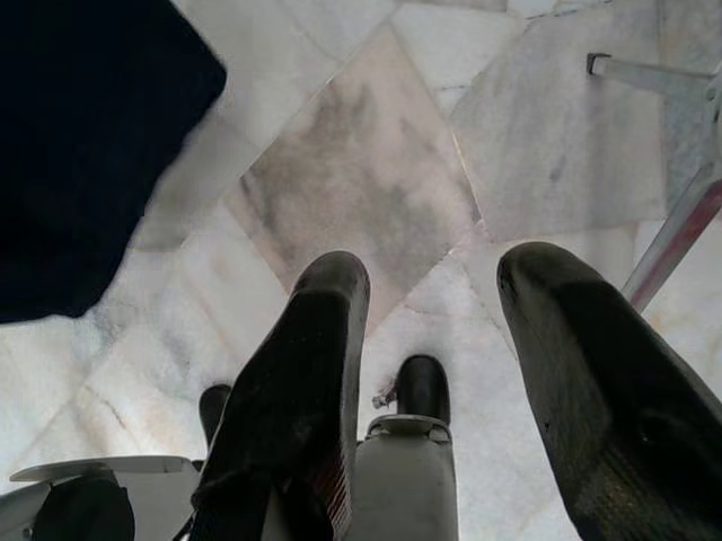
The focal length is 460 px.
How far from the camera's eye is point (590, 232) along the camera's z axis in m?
0.616

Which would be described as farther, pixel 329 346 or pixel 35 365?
pixel 35 365

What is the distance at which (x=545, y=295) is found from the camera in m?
0.078

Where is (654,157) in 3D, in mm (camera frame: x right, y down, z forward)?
(392, -148, 607)

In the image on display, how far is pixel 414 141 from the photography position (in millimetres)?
656

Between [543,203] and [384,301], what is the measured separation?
0.259m

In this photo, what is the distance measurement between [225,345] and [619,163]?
0.616 m

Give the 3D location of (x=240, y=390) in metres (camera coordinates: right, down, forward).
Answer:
(-0.016, 0.017, 0.061)

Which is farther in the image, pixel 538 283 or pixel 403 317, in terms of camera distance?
pixel 403 317

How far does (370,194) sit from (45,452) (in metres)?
0.661

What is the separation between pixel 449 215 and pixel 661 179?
28.3 centimetres

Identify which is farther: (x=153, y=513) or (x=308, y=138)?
(x=308, y=138)

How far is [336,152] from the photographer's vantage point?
26.50 inches

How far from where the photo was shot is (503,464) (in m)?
0.619

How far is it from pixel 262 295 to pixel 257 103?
0.972ft

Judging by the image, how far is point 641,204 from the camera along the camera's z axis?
1.995ft

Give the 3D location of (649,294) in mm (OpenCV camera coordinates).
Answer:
(273, 26, 432)

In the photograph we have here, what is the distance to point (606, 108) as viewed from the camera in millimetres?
618

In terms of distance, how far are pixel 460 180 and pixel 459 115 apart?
0.310ft

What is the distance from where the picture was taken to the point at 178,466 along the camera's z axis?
43.8 cm

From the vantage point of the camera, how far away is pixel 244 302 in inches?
26.86

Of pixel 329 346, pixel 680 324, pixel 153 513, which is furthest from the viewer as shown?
pixel 680 324

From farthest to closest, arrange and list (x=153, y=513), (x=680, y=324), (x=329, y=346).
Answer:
1. (x=680, y=324)
2. (x=153, y=513)
3. (x=329, y=346)
